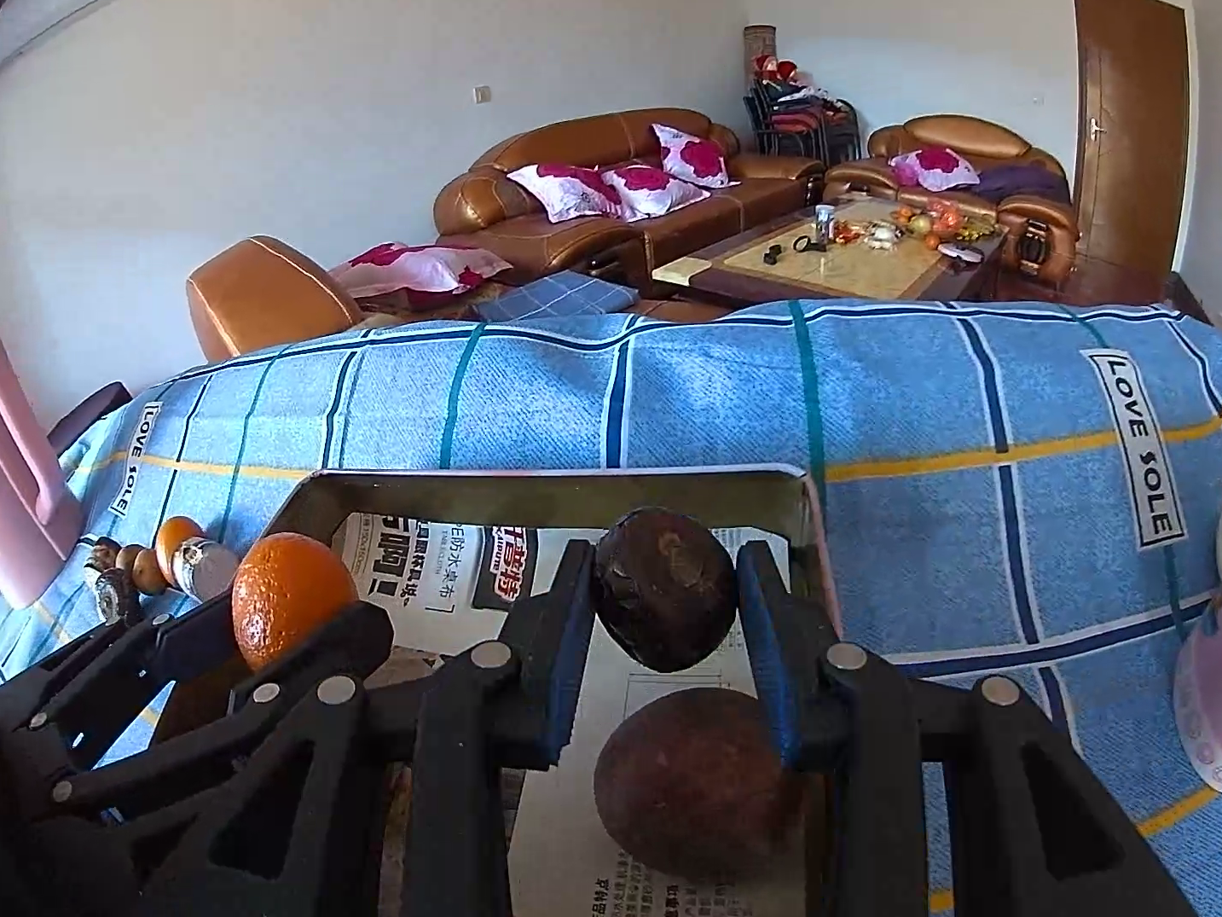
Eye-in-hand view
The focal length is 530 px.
(1) The dark fruit at pixel (663, 588): how wide? Reply in plain English.
Solution: Side to side, the width of the dark fruit at pixel (663, 588) is about 3.6 centimeters.
(2) How much distance separates the camera from the dark fruit at pixel (663, 588)? Reply in plain English.
Solution: From the lens, the dark fruit at pixel (663, 588) is about 10.9 centimeters away.
